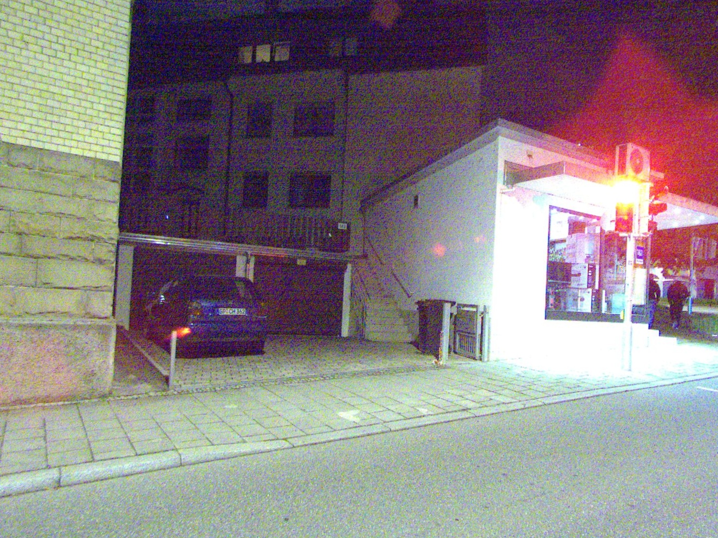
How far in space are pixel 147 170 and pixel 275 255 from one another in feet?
31.5

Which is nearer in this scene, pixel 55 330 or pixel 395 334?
pixel 55 330

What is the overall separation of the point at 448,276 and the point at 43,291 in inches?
301

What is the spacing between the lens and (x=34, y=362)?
496cm

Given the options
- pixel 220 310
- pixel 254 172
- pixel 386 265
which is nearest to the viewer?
pixel 220 310

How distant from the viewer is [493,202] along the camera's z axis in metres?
9.19

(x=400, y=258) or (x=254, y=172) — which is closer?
(x=400, y=258)

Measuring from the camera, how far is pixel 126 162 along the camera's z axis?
20.7m

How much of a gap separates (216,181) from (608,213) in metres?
14.1

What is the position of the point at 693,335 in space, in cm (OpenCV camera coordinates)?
(921, 178, 1384)

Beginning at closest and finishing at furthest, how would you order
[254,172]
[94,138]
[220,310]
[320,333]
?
[94,138] < [220,310] < [320,333] < [254,172]

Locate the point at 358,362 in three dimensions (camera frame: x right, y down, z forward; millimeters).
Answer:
(-16, 1492, 8016)

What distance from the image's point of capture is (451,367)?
794 centimetres

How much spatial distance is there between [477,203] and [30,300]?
7577 mm

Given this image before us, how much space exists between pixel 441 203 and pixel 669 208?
4.92m

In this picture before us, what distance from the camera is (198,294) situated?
787 cm

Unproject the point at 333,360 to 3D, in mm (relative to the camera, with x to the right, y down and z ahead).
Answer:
(-429, 1493, 8174)

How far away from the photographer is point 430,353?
9.11 meters

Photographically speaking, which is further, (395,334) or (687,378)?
(395,334)

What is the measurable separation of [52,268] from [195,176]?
14.6m

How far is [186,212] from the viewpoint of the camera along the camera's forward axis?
39.6 feet

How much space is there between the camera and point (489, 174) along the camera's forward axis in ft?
30.4

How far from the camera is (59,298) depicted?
5196 millimetres
